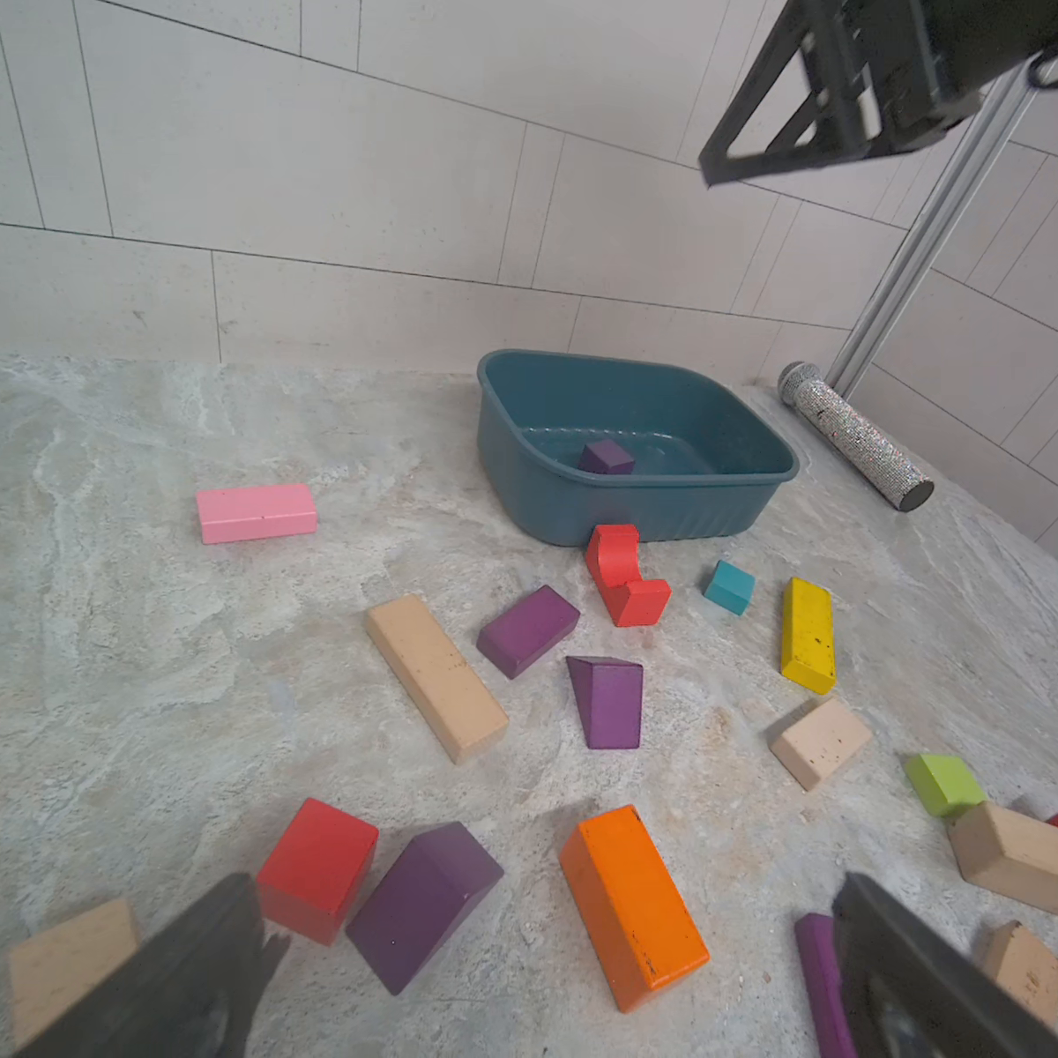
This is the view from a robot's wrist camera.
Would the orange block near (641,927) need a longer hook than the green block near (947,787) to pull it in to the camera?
no
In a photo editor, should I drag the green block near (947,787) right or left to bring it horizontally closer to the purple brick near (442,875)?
left
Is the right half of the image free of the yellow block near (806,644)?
no
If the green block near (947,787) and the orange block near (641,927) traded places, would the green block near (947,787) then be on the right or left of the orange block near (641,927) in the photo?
left
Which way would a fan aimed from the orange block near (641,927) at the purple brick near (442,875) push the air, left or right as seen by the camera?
left
